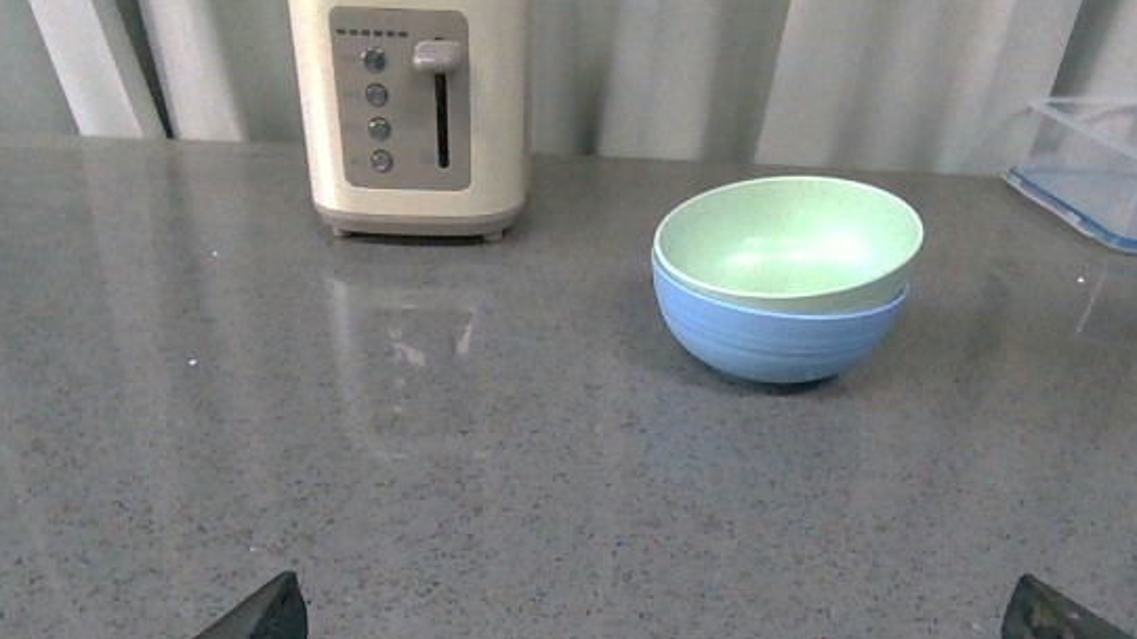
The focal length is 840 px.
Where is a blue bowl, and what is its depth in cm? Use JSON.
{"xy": [776, 347], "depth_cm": 40.3}
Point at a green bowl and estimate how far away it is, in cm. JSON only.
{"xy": [810, 246], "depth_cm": 48.3}
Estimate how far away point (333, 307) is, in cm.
50.4
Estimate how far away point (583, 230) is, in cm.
63.2
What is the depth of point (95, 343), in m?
0.457
